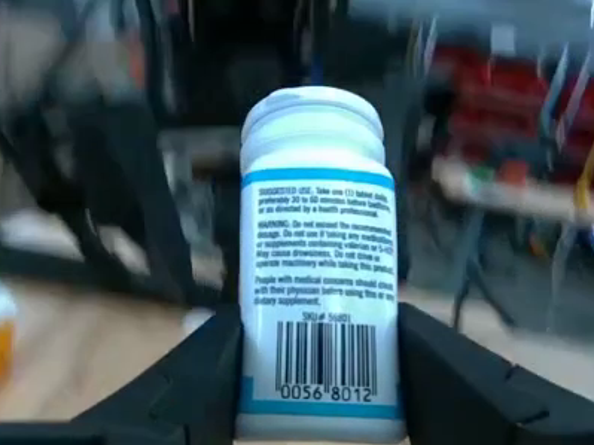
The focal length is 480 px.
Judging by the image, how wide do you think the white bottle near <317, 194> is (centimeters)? ~3.1 centimetres
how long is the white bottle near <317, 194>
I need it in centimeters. ~7.4 centimetres
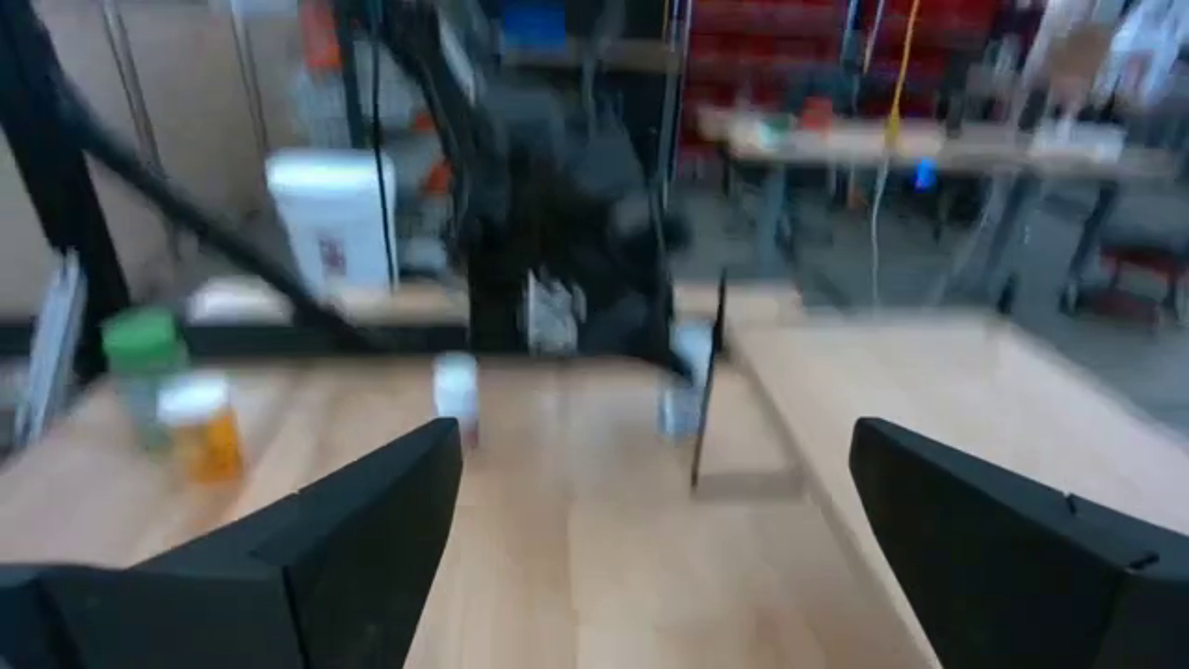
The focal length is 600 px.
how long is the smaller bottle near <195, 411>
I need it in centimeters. ~7.7 centimetres
